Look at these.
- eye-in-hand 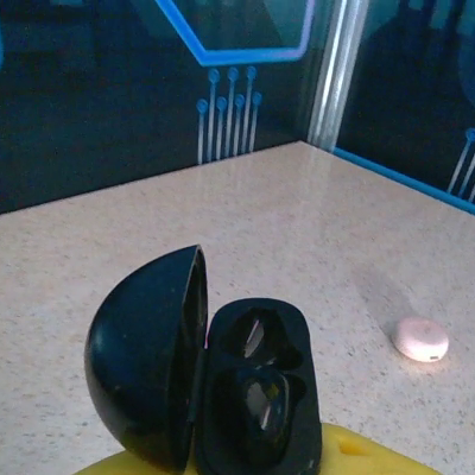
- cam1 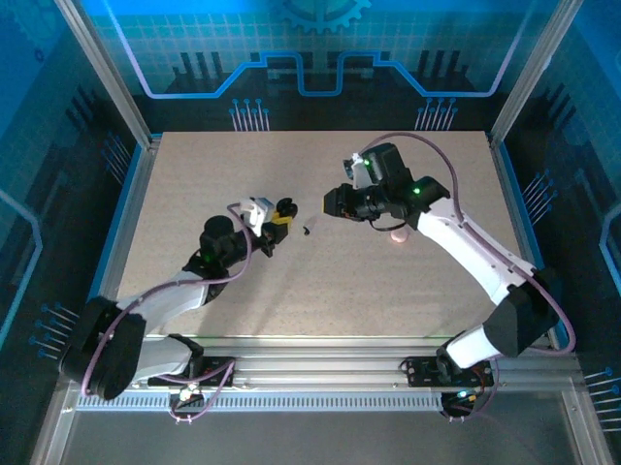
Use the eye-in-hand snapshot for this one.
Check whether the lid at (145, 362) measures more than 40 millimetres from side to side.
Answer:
No
